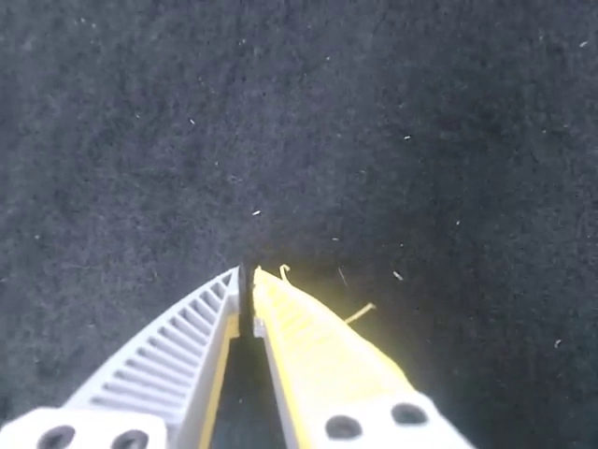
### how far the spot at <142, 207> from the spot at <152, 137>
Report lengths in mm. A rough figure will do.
22

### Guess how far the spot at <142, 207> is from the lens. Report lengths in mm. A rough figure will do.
131

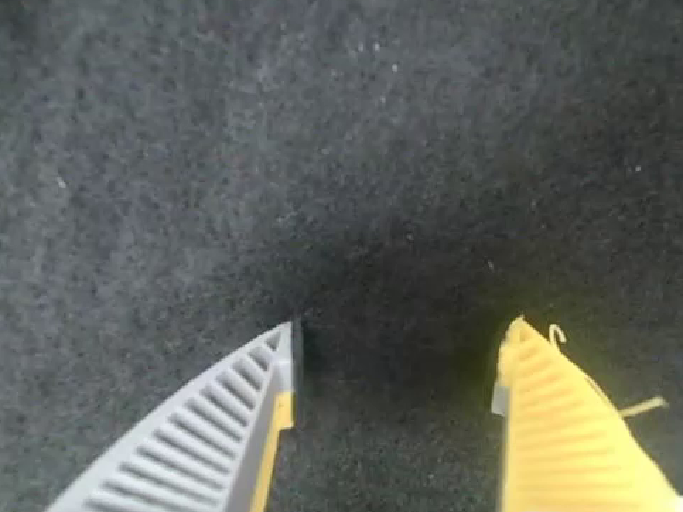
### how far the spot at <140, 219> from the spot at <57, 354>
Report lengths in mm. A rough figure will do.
31

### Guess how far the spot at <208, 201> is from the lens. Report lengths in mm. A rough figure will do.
107

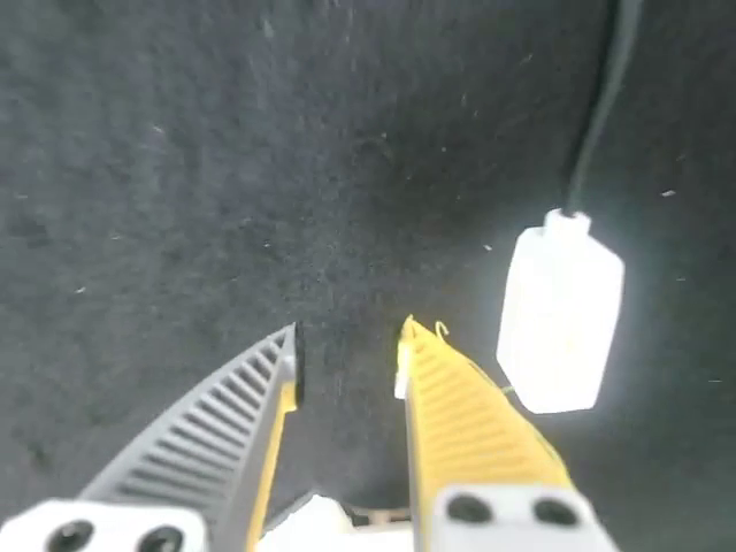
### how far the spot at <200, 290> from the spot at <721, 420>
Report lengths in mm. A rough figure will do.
192

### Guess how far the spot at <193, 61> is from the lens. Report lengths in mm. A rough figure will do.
124

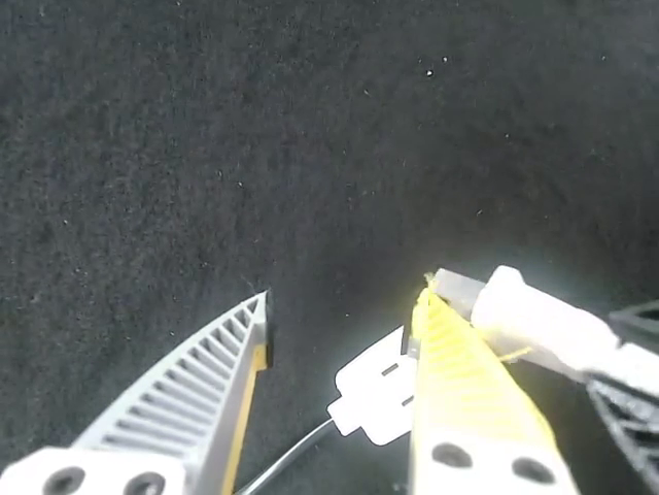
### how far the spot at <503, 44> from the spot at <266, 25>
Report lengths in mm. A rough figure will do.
109

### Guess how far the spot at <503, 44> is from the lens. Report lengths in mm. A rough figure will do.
215

